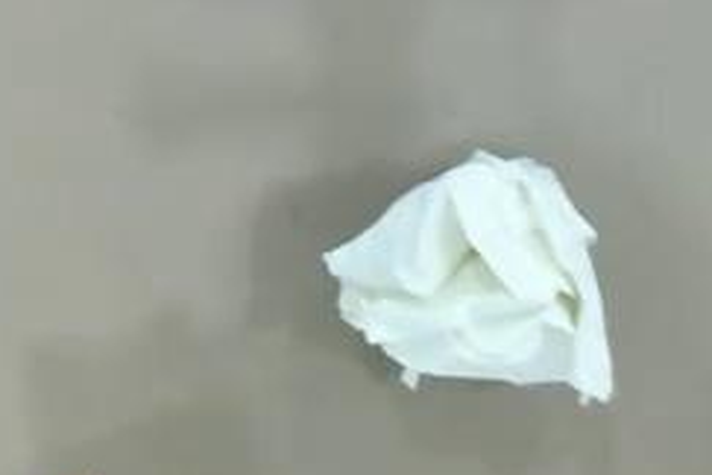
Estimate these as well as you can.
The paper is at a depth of 0.20 m.
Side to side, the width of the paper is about 0.05 m.
